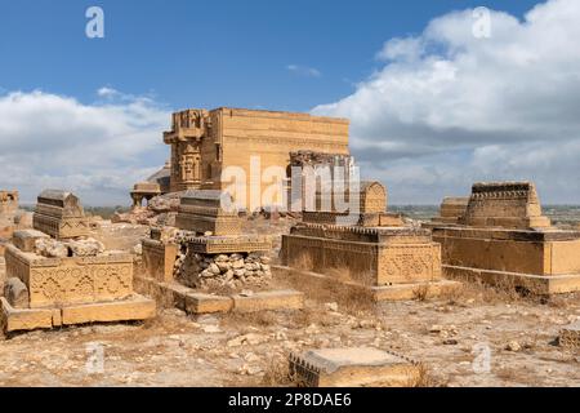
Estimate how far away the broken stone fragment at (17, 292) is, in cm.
681.6
